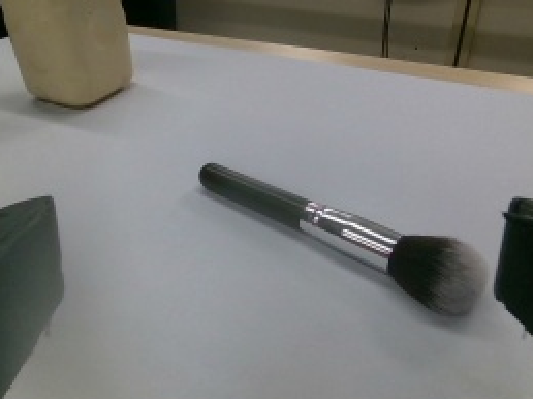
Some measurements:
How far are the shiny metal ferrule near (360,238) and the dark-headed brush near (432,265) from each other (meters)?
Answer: 0.038 m
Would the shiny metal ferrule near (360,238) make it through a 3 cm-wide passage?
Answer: yes
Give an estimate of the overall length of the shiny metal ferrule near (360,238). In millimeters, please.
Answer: 49 mm
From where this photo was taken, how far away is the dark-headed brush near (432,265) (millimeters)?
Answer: 189 mm
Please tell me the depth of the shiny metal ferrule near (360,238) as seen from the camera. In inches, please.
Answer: 8.6 in
